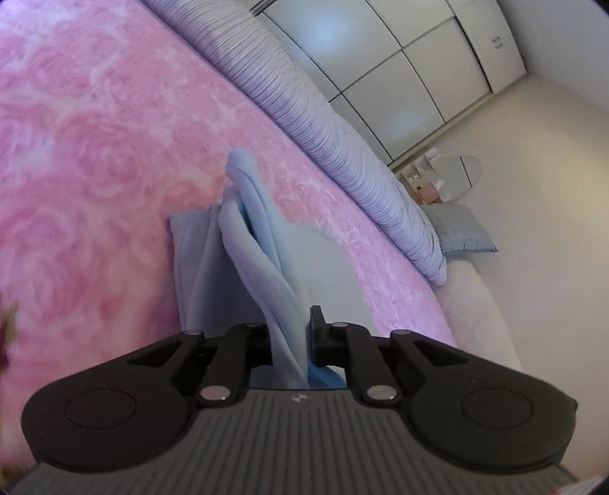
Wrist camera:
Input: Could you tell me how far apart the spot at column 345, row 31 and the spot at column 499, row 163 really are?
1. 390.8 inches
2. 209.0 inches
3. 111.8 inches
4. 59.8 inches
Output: 4.
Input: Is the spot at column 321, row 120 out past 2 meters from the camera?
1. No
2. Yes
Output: 1.
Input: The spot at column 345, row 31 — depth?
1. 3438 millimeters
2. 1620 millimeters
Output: 2.
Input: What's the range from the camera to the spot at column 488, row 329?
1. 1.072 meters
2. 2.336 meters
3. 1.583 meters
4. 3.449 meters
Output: 1.
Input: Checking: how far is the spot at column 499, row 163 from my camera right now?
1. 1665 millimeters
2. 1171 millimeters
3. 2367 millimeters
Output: 1.
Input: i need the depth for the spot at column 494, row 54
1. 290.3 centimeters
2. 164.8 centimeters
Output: 2.
